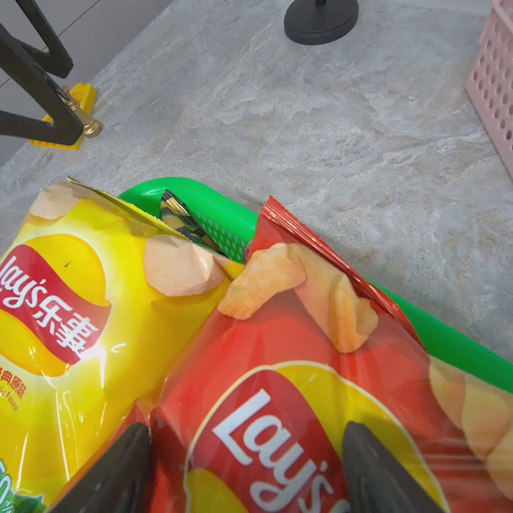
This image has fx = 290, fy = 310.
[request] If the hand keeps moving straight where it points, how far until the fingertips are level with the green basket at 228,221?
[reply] The green basket at 228,221: 15.7 cm.
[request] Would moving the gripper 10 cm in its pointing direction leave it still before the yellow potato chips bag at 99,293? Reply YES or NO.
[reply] NO.
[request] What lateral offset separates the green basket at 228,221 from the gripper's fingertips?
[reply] I'd say 1.6 cm left.
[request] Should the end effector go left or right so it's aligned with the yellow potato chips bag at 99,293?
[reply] I'm going with left.
